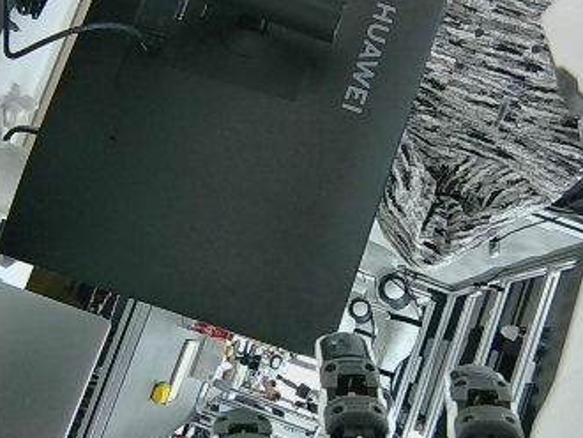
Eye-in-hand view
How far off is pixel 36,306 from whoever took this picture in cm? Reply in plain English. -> Seen from the camera, pixel 36,306 lies at a depth of 81.8 centimeters.
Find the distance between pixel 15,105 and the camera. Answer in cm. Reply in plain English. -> Along the camera's viewing axis, pixel 15,105 is 92.9 centimeters out.
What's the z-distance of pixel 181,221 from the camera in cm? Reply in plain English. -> The distance between the lens and pixel 181,221 is 71.5 centimeters.
